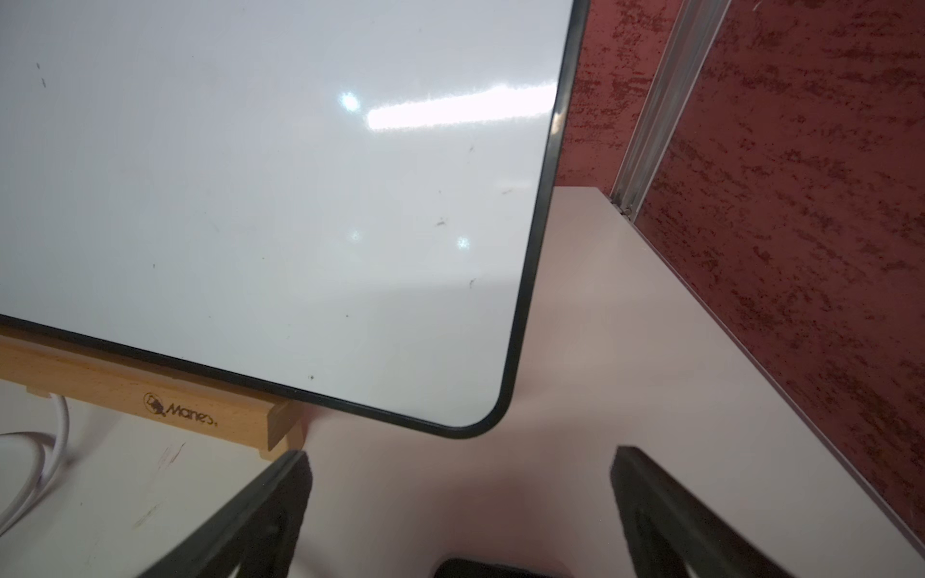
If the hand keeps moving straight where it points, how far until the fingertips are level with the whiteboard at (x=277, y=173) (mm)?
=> 75 mm
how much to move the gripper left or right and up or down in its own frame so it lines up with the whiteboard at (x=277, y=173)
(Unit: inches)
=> 2.9 in to the left and 2.6 in up
